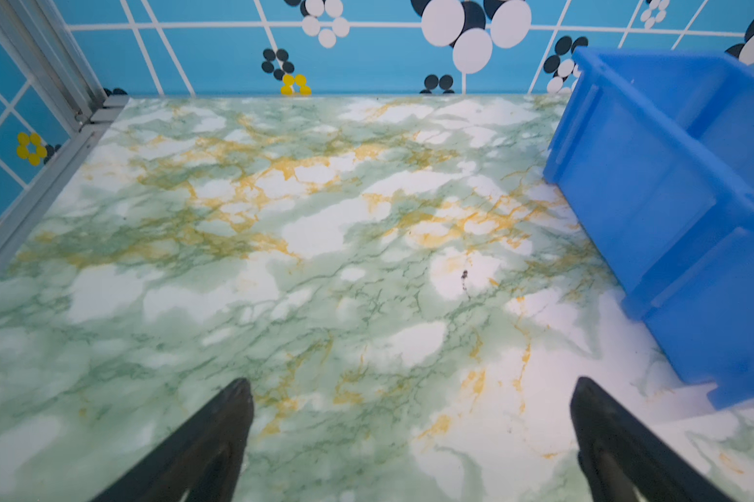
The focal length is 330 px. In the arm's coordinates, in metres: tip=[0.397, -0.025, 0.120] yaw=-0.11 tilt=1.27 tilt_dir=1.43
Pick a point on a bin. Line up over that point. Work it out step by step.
Bin: at (655, 199)
Spot straight below the gripper: (388, 473)
Gap right in the image ≈ 0.173 m
Gap up in the image ≈ 0.128 m
Image right, in the arm's axes = (cos(yaw), sin(yaw)) = (cos(-0.11), sin(-0.11)) = (0.994, -0.110)
Image up, in the arm's axes = (-sin(yaw), cos(yaw)) = (0.110, 0.994)
Move = gap right * image right + gap up * image up = 0.173 * (0.994, -0.110) + 0.128 * (0.110, 0.994) = (0.186, 0.108) m
Target = tip + move = (0.397, -0.025) + (0.186, 0.108) = (0.583, 0.083) m
Length of the move = sqrt(0.186^2 + 0.108^2) = 0.215 m
Lined up before the move (within 0.02 m)? 0.215 >= 0.02, so no
